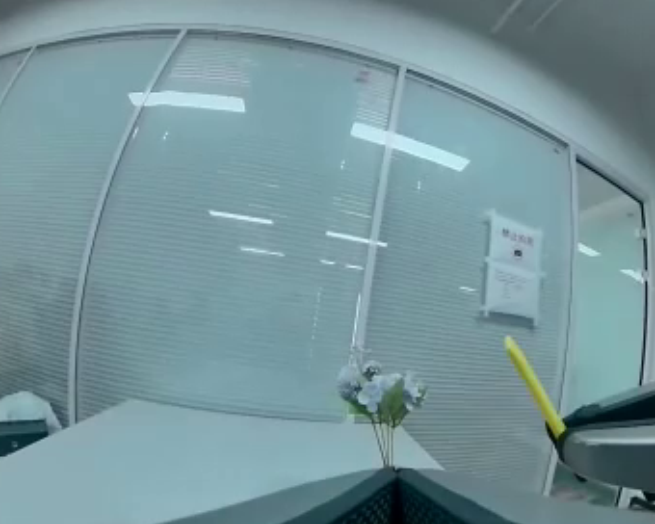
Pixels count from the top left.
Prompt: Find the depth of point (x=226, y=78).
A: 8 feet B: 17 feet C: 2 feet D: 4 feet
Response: D

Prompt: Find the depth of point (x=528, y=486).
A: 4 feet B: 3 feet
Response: B

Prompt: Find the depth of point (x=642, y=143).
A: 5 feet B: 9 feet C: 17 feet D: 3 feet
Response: A

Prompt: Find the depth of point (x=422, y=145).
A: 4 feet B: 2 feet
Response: A

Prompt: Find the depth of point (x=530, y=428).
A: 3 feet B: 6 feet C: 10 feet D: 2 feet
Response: A

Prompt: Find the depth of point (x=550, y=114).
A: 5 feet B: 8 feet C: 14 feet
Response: A

